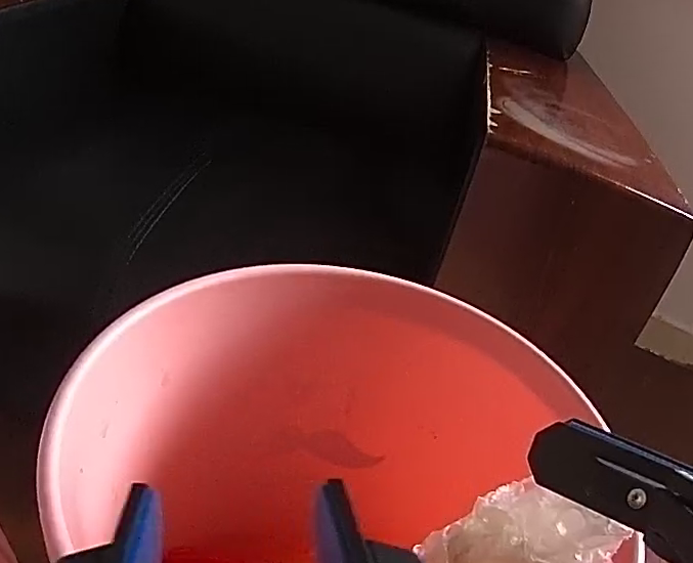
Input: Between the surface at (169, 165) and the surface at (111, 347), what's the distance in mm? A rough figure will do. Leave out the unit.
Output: 507
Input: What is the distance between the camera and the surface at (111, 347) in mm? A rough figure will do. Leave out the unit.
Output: 225
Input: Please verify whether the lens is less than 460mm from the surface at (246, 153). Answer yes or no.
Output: No.
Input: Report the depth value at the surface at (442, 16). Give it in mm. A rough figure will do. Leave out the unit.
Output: 871
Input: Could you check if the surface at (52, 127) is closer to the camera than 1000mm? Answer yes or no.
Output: Yes.
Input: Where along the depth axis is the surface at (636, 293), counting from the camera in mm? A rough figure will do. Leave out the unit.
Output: 460
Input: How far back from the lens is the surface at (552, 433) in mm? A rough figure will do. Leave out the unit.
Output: 165
